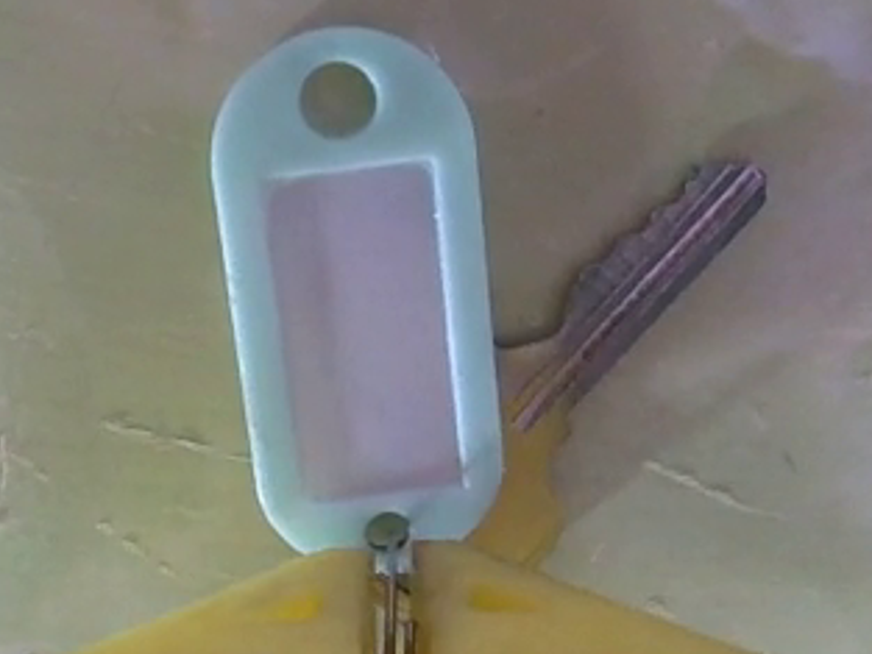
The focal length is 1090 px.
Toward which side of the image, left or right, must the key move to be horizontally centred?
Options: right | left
left

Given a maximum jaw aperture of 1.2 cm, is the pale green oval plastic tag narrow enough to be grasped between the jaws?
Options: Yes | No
No

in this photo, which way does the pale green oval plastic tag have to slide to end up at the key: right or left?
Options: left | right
right

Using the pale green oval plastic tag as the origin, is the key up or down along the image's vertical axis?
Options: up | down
down

